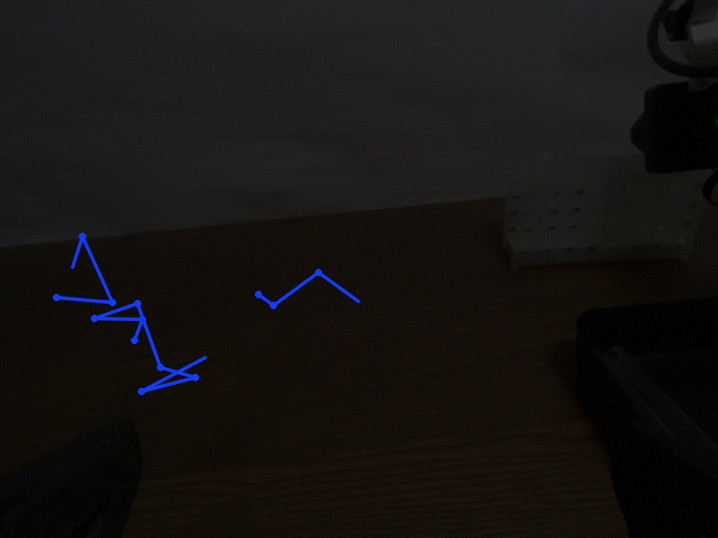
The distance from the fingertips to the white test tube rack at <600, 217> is 439 millimeters.
